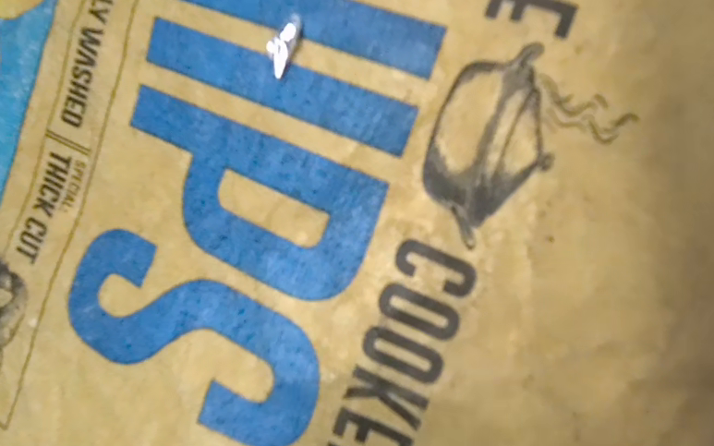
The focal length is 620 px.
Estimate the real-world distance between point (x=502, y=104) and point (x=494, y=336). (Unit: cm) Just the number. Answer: 3.3
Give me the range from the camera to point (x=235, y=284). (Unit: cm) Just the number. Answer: 10.5
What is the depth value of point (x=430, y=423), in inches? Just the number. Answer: 3.7
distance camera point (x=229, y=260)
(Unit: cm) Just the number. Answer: 10.6
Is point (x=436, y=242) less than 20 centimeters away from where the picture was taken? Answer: Yes
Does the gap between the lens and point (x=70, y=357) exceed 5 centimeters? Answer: Yes
